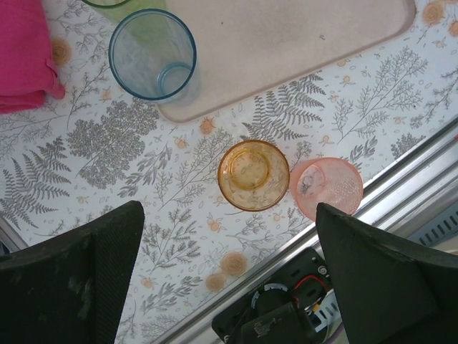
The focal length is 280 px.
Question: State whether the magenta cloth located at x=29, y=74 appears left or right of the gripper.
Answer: left

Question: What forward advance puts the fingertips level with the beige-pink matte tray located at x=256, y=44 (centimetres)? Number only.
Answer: 30.9

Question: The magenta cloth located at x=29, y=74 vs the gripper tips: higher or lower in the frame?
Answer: higher

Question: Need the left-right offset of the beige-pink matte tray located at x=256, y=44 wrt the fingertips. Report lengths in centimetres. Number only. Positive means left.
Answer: -3.7

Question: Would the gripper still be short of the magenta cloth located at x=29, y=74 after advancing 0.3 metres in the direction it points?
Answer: nope

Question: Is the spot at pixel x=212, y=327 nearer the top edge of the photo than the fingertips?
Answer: nope

